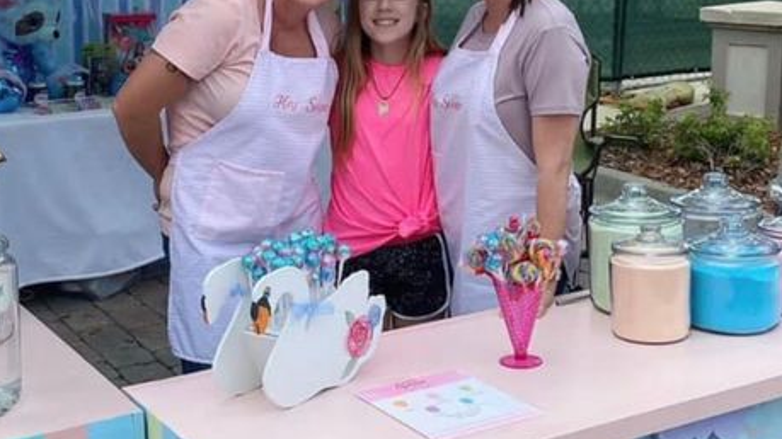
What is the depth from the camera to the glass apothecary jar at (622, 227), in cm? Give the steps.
Opposite edges: (677, 209), (590, 297)
Real span across the view ≈ 21.8 cm
Span in the image = √((677 - 590)² + (297 - 209)²) = 124 px
Focal length ≈ 1280 px
Distance = focal length × real span / span in the image = 1280 × 21.8 / 124 = 225.0 cm
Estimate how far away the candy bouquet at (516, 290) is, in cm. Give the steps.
Opposite edges: (535, 222), (504, 367)
Real span across the view ≈ 23.1 cm
Span in the image = √((535 - 504)² + (367 - 222)²) = 148 px
Distance = focal length × real span / span in the image = 1280 × 23.1 / 148 = 199.8 cm
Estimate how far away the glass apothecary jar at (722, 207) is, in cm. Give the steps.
Opposite edges: (681, 224), (759, 202)
Real span across the view ≈ 14.8 cm
Span in the image = √((759 - 681)² + (224 - 202)²) = 81 px
Distance = focal length × real span / span in the image = 1280 × 14.8 / 81 = 233.9 cm
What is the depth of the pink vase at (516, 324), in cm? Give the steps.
Opposite edges: (518, 284), (515, 369)
Real span across the view ≈ 13.4 cm
Span in the image = √((518 - 515)² + (369 - 284)²) = 85 px
Distance = focal length × real span / span in the image = 1280 × 13.4 / 85 = 201.8 cm
